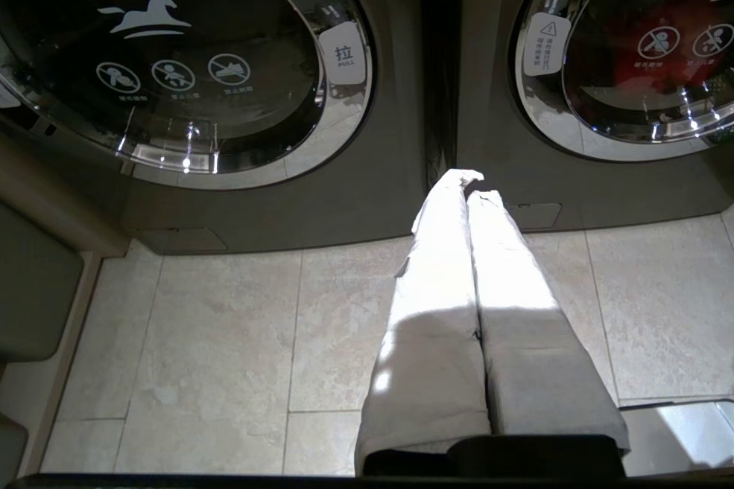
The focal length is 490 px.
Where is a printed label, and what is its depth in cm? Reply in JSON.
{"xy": [548, 32], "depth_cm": 63.6}
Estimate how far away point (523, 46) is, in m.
0.655
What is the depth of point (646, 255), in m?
1.138
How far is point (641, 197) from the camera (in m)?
1.048
